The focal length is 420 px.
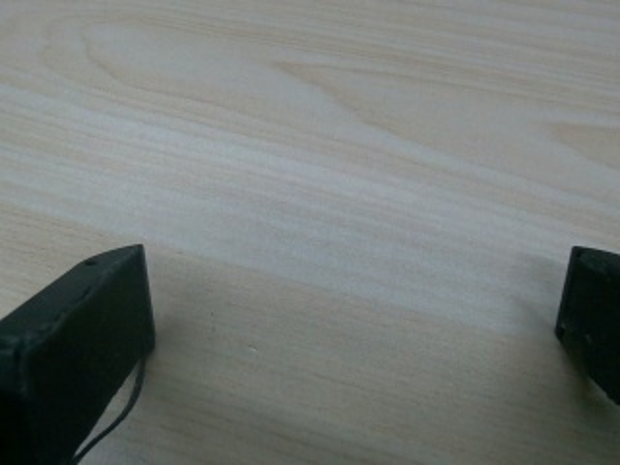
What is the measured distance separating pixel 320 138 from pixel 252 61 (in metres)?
0.040

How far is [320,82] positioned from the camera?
134 mm

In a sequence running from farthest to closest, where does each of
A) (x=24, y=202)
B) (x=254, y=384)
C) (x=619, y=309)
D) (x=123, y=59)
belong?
(x=123, y=59) → (x=24, y=202) → (x=254, y=384) → (x=619, y=309)

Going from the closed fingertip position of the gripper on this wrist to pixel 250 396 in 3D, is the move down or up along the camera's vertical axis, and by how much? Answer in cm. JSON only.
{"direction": "down", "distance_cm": 2.7}

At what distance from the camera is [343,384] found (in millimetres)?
93

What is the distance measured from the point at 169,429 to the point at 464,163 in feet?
0.330

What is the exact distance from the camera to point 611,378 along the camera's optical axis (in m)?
0.074

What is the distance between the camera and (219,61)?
139mm

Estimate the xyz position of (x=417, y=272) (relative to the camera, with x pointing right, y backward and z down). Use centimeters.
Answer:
(2.7, -10.5, 1.0)

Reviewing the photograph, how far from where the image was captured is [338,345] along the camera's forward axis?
9.7 centimetres

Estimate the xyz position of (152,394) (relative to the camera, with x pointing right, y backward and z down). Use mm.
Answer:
(-35, -92, 35)

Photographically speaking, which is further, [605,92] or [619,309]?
[605,92]

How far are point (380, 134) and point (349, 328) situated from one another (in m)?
0.059

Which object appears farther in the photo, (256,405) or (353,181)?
(353,181)

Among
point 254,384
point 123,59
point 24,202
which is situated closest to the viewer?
point 254,384

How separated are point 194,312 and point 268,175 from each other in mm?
42

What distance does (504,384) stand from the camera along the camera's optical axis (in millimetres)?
92

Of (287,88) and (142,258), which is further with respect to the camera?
(287,88)

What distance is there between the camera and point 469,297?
10.1 cm

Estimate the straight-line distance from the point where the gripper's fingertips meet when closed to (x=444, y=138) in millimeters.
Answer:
48

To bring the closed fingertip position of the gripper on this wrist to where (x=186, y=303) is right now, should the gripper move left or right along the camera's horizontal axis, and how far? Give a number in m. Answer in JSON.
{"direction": "left", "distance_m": 0.040}

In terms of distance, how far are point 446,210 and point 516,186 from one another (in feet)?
0.072

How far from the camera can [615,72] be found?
13.5 cm

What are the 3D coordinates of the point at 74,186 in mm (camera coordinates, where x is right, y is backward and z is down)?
(-65, -117, -13)

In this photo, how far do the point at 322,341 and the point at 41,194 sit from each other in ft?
0.286

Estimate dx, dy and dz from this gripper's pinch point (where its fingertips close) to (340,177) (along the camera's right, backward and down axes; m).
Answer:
(-0.002, -0.006, -0.024)

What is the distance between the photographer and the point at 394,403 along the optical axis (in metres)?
0.091
